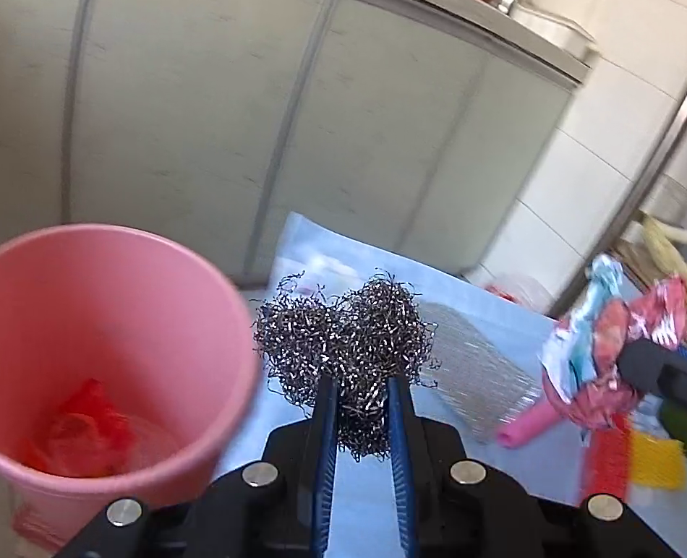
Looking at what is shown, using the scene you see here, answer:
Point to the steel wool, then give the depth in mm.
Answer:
[347, 345], 150 mm

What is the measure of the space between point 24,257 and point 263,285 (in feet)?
2.54

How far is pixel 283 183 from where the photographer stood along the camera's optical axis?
0.88m

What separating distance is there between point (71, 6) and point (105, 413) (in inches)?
22.23

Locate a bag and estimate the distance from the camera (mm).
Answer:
(79, 431), 347 mm

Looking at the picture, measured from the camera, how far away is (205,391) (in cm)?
34.8

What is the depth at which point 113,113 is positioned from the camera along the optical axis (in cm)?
62.7

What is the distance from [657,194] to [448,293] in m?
0.47

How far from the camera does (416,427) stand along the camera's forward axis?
9.4 centimetres

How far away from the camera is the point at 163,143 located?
0.71 metres

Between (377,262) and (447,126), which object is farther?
(447,126)

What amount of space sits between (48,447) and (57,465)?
23mm

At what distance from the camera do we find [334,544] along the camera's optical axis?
0.21 meters

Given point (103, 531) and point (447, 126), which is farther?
point (447, 126)

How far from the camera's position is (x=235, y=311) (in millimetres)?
311

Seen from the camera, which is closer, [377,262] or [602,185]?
[377,262]

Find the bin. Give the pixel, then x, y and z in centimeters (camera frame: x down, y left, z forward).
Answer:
(94, 359), at (7.7, 24.1, 37.7)

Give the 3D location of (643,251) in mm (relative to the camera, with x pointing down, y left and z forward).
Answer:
(-47, -520, 648)

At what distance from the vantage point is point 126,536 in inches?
2.45

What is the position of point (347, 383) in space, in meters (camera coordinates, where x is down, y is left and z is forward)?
(0.033, -0.001, 0.140)
